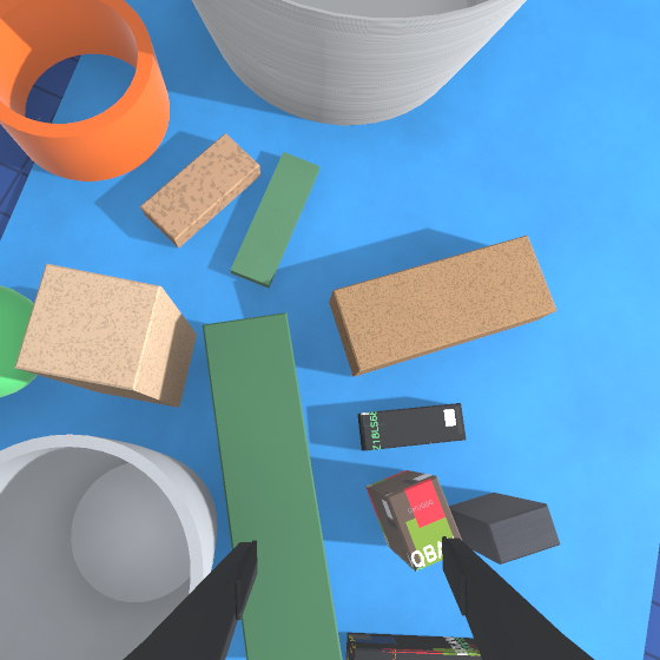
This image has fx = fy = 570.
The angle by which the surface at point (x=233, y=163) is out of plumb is 90 degrees.
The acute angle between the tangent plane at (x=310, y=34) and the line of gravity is 10 degrees.
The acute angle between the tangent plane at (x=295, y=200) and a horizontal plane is 1 degree.
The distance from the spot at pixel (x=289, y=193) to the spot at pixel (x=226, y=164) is 4 cm.
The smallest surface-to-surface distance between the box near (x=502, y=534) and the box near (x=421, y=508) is 1 cm.
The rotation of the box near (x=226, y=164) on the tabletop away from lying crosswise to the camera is 46 degrees.
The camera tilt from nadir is 13 degrees.
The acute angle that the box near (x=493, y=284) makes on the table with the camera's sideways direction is 18 degrees.
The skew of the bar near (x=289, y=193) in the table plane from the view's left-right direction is 69 degrees.
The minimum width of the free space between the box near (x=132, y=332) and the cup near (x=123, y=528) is 2 cm.
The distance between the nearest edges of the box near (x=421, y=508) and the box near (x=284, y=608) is 3 cm.
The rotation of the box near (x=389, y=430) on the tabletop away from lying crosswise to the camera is 6 degrees.
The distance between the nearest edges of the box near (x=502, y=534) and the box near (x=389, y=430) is 3 cm.
